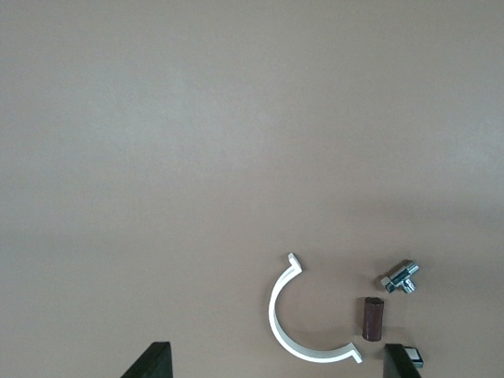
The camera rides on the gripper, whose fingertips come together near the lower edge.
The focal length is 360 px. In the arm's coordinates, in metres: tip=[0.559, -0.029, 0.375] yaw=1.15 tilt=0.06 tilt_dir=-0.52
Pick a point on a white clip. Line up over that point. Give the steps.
White clip: at (281, 333)
Where the gripper would land: (295, 232)
Error right in the image ≈ -0.025 m
Error up in the image ≈ -0.157 m
Image right, in the arm's axes = (cos(yaw), sin(yaw)) = (cos(1.15), sin(1.15)) = (0.408, 0.913)
Image up, in the arm's axes = (-sin(yaw), cos(yaw)) = (-0.913, 0.408)
Move = error right × image right + error up × image up = -0.025 × (0.408, 0.913) + (-0.157) × (-0.913, 0.408) = (0.133, -0.087) m
Goal = tip + move = (0.559, -0.029) + (0.133, -0.087) = (0.692, -0.116) m
Distance to move = √(0.133² + (-0.087)²) = 0.159 m
Lined up before the move (within 0.02 m)? 0.159 ≥ 0.02, so no
